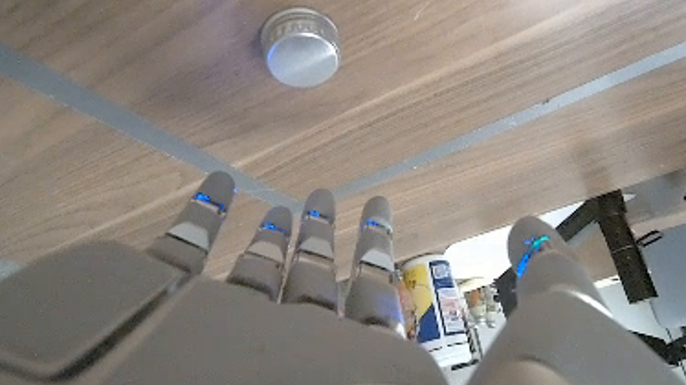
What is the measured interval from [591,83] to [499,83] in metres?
0.075

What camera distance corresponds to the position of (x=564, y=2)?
210 mm

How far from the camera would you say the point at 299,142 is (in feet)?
0.962

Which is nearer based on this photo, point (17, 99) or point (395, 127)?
point (17, 99)

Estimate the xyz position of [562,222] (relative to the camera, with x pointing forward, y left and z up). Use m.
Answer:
(0.585, -0.340, -0.043)

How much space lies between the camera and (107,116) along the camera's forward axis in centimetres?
25.0

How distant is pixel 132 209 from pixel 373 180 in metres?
0.194

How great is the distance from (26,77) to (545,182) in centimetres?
42.3

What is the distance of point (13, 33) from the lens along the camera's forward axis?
0.647 feet

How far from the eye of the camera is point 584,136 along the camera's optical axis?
13.36 inches

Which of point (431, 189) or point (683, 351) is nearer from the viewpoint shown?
point (431, 189)

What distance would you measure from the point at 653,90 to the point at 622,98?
0.98 inches

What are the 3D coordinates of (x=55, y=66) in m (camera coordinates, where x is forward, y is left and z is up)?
(0.215, 0.134, 0.055)

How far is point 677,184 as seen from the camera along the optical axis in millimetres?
649

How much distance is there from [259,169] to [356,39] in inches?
5.37

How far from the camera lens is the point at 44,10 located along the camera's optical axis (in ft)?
0.620

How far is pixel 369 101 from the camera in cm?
26.4

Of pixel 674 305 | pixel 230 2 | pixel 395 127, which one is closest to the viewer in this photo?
pixel 230 2

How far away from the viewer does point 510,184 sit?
40.9cm

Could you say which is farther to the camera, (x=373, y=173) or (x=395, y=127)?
(x=373, y=173)

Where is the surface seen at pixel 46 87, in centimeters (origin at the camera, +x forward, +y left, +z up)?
(22.6, 14.5, 4.8)

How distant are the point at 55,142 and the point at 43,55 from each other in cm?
6.9

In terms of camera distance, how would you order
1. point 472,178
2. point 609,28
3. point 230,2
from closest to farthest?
point 230,2
point 609,28
point 472,178
